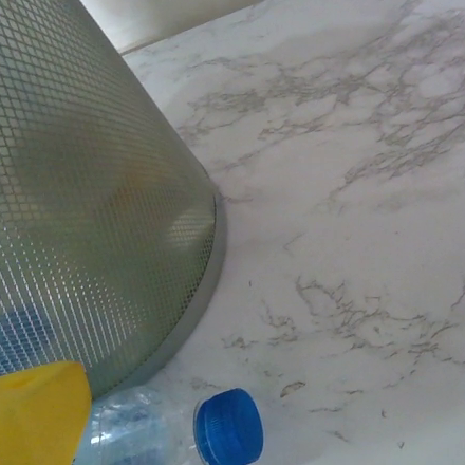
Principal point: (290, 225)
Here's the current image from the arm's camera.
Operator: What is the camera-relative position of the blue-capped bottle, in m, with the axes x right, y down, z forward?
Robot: (-0.079, 0.109, 0.217)
